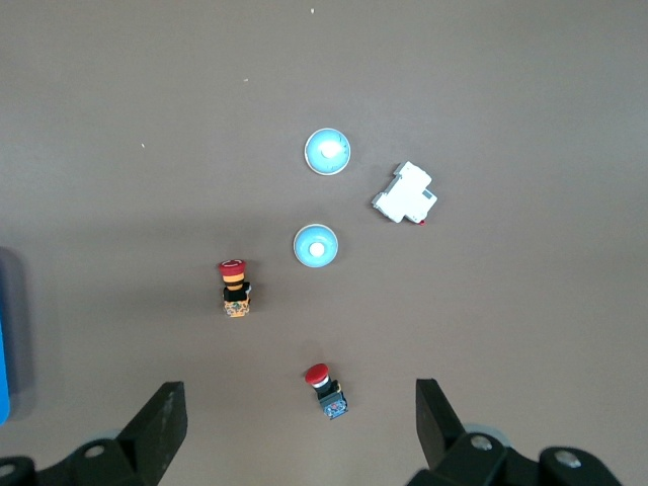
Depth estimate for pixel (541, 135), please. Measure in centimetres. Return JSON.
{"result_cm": 57.0}
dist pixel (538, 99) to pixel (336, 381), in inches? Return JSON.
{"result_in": 20.2}
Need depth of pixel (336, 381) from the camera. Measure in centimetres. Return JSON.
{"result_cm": 60.3}
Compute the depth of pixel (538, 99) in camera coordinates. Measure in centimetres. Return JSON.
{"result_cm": 56.1}
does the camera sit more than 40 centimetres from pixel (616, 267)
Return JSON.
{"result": true}
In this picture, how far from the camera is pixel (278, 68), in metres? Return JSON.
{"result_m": 0.532}
